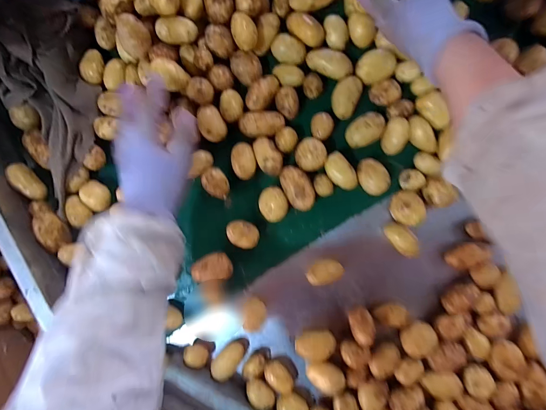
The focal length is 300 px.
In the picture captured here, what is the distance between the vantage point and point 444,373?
0.435 meters

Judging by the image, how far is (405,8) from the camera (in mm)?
306

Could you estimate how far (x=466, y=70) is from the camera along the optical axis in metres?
0.271

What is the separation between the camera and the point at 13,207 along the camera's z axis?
458 mm

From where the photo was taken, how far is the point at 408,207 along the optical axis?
0.412 m

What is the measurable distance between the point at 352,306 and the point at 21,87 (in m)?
0.590

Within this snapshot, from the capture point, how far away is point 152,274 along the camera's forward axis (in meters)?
0.314

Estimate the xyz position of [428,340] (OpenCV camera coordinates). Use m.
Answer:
(0.213, 0.186, 0.417)

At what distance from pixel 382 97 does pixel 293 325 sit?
1.178ft

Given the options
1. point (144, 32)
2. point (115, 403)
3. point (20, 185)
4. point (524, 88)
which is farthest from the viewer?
point (20, 185)

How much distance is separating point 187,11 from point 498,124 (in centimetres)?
39.7

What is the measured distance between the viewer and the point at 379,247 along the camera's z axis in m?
0.455

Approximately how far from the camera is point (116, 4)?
1.356 feet

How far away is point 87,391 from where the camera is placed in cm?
24.6

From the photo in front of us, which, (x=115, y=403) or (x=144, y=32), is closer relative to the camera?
(x=115, y=403)

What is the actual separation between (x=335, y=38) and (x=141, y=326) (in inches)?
16.75

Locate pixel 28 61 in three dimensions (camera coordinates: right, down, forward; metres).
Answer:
(-0.348, -0.204, 0.432)

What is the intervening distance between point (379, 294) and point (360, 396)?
15.1cm

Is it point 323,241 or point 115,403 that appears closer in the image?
point 115,403

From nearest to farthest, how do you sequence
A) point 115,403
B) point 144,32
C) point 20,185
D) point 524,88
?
point 524,88
point 115,403
point 144,32
point 20,185

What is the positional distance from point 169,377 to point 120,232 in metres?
0.278

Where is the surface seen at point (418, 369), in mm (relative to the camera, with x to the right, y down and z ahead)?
(205, 232, 430)

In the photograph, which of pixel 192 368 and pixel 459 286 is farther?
pixel 192 368
